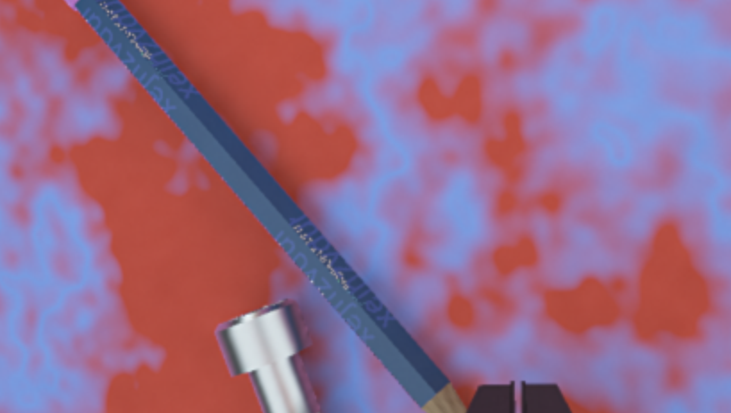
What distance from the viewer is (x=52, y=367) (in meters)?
0.200

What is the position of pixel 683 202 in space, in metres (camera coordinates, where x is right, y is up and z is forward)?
(0.053, 0.001, 0.143)

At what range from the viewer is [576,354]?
15.3 cm

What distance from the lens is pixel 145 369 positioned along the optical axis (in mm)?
190

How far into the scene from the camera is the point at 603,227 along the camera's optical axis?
0.149 m

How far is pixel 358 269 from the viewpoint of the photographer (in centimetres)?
16.8

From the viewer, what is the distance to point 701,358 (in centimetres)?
14.4

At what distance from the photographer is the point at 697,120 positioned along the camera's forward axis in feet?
0.460

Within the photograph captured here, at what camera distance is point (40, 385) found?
201 mm

